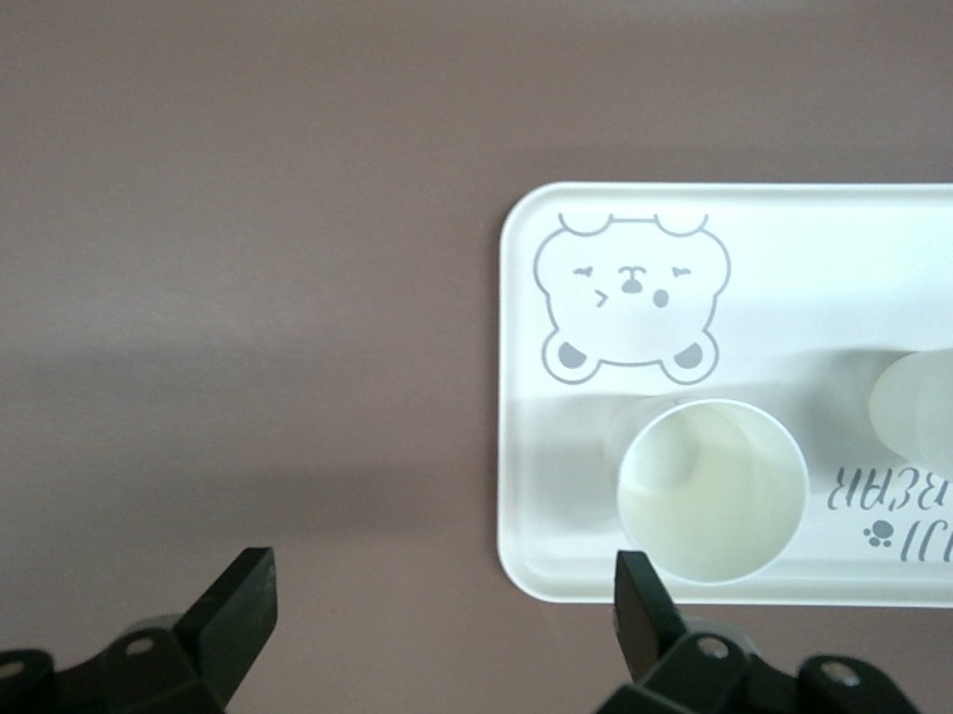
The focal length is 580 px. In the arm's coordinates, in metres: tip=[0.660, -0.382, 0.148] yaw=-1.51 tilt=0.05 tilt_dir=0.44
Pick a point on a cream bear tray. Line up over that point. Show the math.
Cream bear tray: pixel (766, 296)
Going straight down, the gripper lands at: (468, 465)
Gap right in the picture ≈ 0.160 m
Gap up in the picture ≈ 0.089 m
Picture right, in the arm's axes = (cos(yaw), sin(yaw)) = (cos(-1.51), sin(-1.51)) = (0.061, -0.998)
Picture up, in the arm's axes = (-sin(yaw), cos(yaw)) = (0.998, 0.061)
Move = gap right × picture right + gap up × picture up = 0.160 × (0.061, -0.998) + 0.089 × (0.998, 0.061) = (0.099, -0.154) m
Target = tip + move = (0.660, -0.382) + (0.099, -0.154) = (0.759, -0.536) m
Length of the move = √(0.099² + (-0.154)²) = 0.183 m
Lined up already (within 0.02 m)? 0.183 ≥ 0.02, so no
